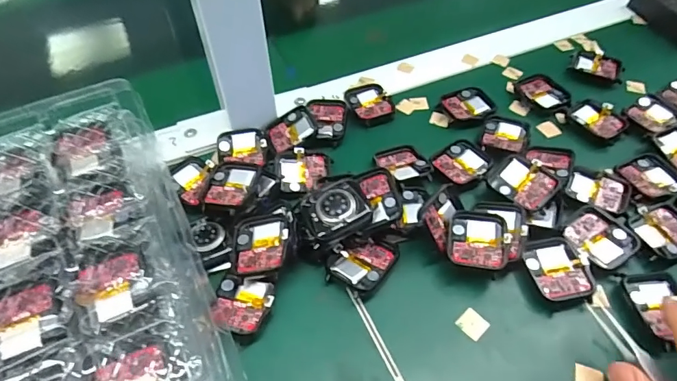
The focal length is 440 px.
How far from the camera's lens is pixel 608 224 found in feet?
0.988

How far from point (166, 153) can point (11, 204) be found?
117mm

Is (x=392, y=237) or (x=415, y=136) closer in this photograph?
(x=392, y=237)

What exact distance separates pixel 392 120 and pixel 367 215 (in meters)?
0.126

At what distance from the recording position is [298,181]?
0.332 metres

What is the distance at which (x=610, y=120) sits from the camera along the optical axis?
0.368 meters

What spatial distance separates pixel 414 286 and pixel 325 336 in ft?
0.218

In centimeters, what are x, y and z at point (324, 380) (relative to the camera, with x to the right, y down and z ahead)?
(-0.8, 10.8, 25.0)

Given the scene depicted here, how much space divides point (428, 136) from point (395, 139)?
0.091 feet

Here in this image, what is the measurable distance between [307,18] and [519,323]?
3.805 feet

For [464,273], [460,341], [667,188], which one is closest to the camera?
[460,341]

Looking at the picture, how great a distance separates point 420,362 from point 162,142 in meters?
0.262

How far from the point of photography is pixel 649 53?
436 millimetres

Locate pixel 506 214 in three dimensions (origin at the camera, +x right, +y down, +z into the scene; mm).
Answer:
(115, 16, 299)

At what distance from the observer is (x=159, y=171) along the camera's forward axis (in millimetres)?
308

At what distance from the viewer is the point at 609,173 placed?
33.3cm

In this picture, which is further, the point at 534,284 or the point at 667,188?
the point at 667,188

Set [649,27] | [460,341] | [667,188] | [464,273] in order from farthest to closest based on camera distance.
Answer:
1. [649,27]
2. [667,188]
3. [464,273]
4. [460,341]

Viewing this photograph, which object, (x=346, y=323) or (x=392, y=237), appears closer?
(x=346, y=323)

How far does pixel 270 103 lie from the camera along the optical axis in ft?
1.170

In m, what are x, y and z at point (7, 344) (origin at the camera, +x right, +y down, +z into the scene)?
(-0.164, 0.076, 0.217)

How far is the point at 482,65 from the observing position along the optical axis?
0.431 meters

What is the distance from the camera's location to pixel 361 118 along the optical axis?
37.4cm
